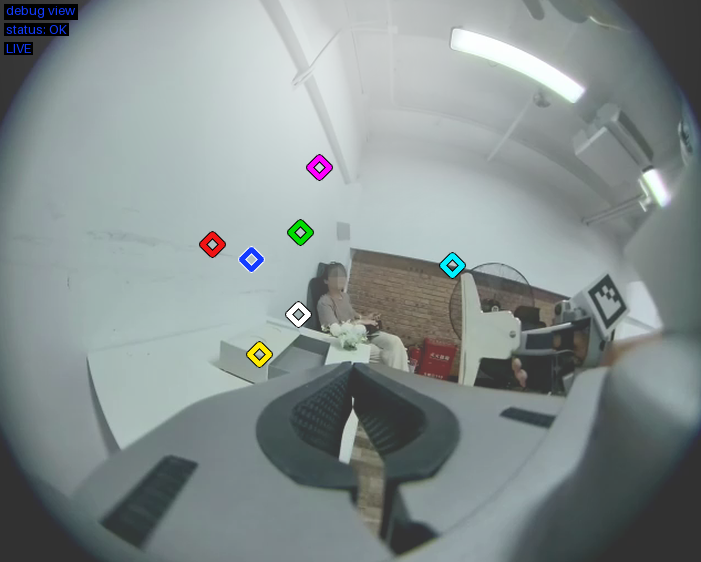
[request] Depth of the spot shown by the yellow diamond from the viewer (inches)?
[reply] 13.9
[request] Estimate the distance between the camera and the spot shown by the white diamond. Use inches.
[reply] 52.1
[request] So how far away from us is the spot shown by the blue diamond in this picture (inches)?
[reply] 28.7
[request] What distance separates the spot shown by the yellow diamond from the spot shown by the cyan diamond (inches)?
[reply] 78.1
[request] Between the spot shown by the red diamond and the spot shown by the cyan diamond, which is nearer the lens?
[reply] spot shown by the red diamond
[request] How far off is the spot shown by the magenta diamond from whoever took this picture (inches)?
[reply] 45.1
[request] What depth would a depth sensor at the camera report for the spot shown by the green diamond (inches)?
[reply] 44.2
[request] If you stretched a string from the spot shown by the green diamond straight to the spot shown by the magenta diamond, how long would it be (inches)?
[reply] 21.6
